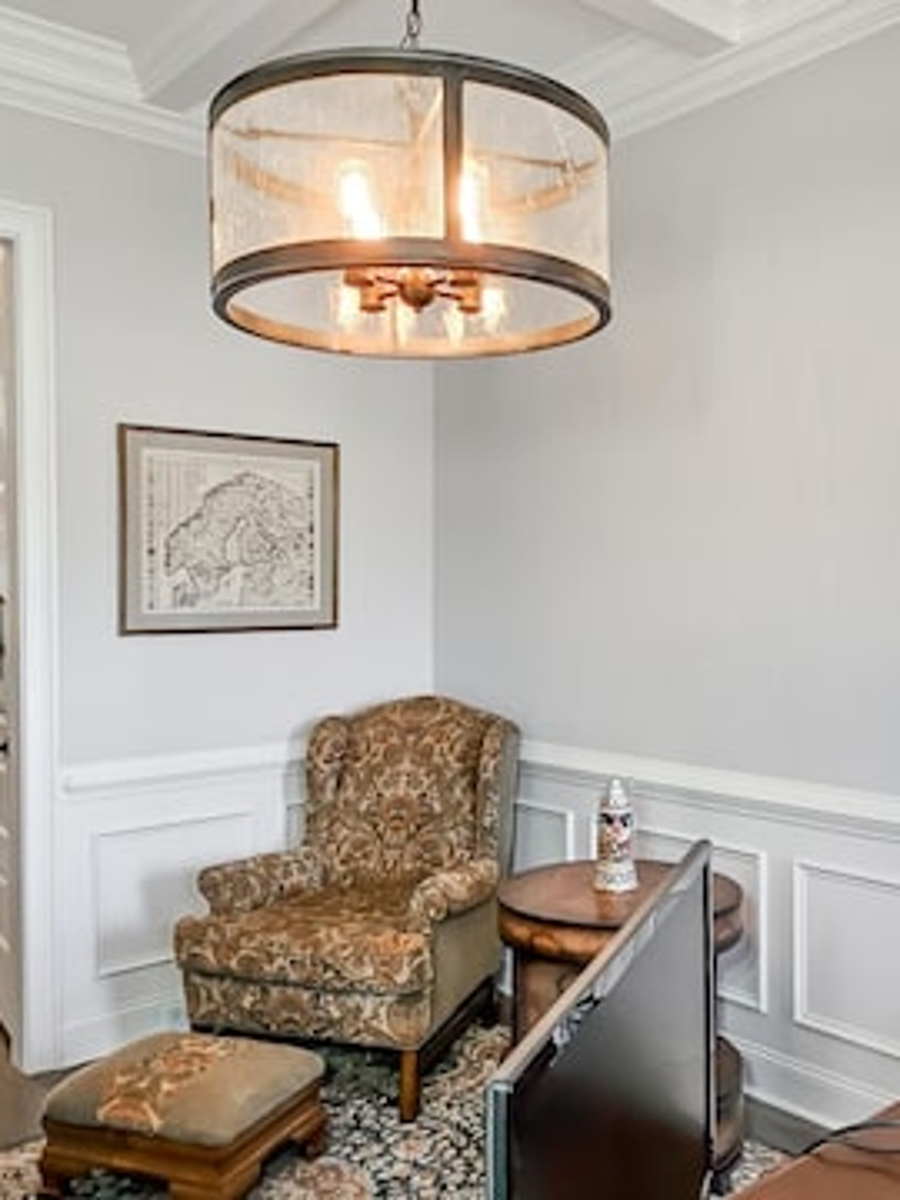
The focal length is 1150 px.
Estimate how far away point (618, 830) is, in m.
2.861
